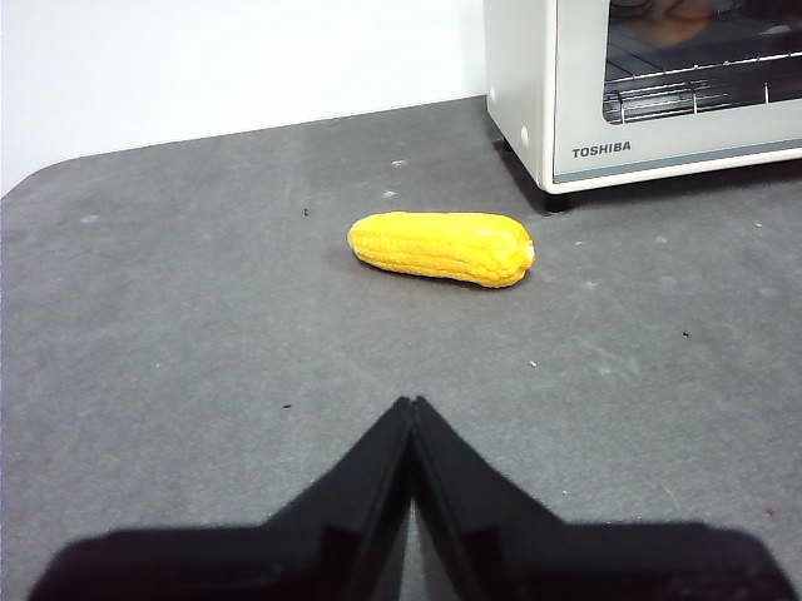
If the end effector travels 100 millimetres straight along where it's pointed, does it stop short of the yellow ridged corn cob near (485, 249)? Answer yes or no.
Yes.
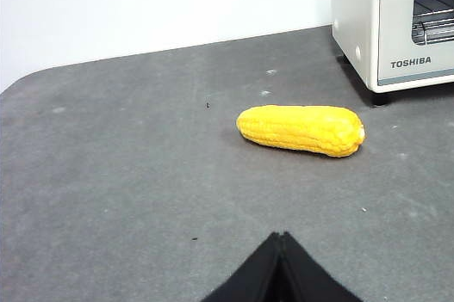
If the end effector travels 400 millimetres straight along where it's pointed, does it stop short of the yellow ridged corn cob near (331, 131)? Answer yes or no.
No.
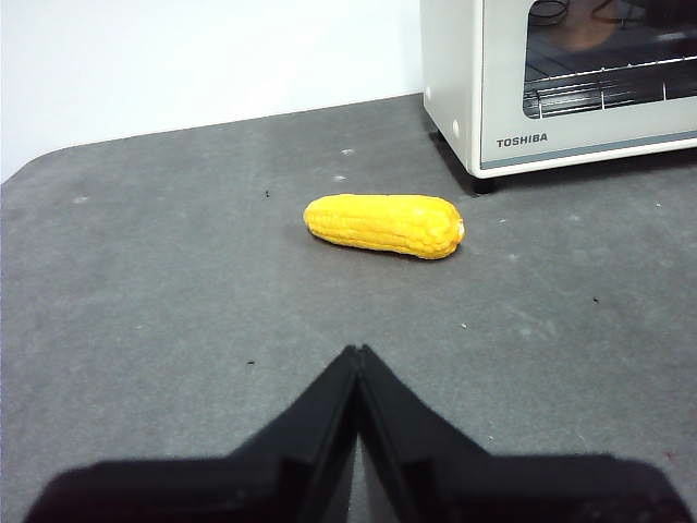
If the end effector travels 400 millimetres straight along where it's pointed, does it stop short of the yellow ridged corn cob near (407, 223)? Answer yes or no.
No.
